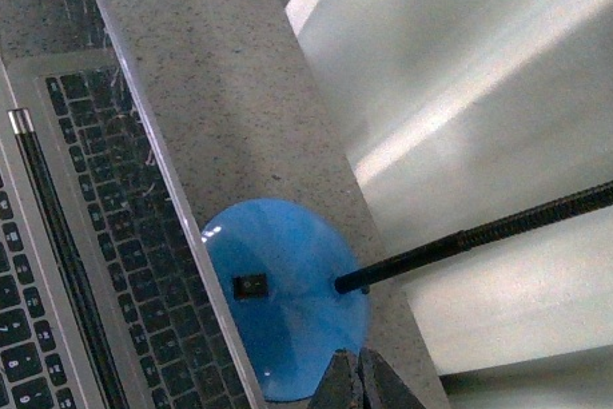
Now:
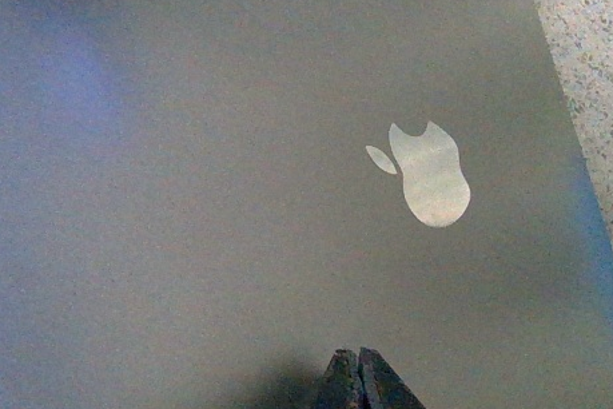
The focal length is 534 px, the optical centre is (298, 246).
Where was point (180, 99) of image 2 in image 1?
out of view
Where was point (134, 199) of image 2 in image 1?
out of view
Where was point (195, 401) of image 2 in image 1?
out of view
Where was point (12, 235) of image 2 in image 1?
out of view
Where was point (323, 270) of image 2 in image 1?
out of view
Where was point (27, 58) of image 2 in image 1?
out of view
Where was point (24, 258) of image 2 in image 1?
out of view
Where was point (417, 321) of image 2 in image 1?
out of view
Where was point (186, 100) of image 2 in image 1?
out of view
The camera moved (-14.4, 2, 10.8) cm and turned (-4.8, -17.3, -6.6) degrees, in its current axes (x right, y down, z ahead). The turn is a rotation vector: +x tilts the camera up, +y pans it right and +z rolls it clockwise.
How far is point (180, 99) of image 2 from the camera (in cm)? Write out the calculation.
Match in image 1: out of view, so can't triangulate
Depth ≈ 10.6 cm
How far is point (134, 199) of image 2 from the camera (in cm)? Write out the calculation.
Match in image 1: out of view, so can't triangulate
Depth ≈ 9.7 cm
